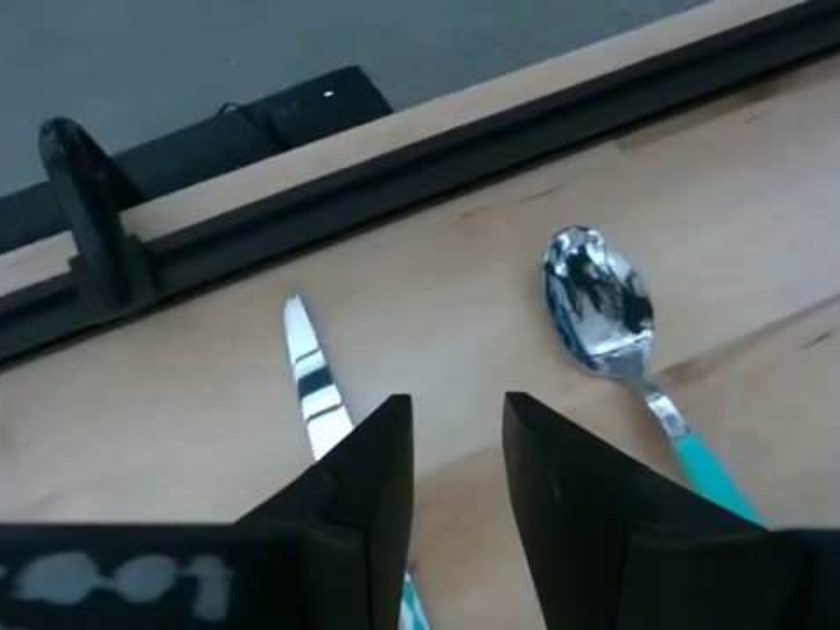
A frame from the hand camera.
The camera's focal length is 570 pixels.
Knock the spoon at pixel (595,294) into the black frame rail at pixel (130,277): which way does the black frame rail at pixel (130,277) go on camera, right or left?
left
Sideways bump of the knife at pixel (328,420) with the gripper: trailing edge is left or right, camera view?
right
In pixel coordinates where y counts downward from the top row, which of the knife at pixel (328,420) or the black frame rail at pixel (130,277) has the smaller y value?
the black frame rail
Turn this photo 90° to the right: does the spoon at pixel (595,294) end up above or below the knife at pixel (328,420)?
below
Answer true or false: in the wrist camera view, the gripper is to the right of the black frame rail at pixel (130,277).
true
